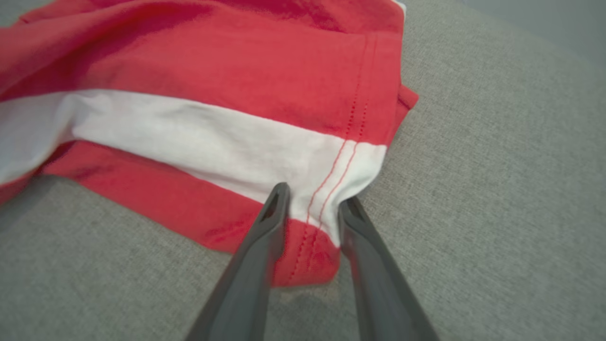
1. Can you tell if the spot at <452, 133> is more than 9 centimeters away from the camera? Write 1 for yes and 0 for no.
1
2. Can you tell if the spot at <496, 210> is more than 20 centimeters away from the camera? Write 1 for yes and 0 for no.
0
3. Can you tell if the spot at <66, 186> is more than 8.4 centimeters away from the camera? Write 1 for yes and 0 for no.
1
